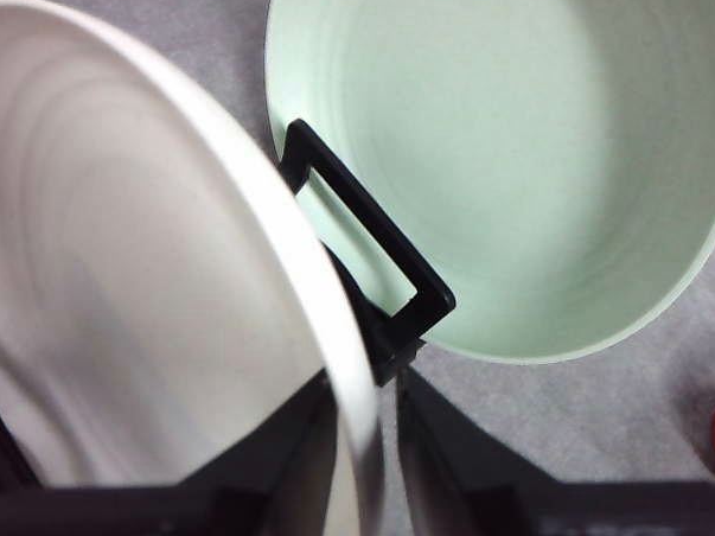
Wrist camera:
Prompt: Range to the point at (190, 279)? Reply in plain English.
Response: I'd say 0.162 meters.

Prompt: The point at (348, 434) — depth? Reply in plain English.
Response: Close to 0.104 meters.

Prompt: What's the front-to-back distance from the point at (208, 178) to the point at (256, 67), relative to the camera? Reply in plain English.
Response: 0.197 meters behind.

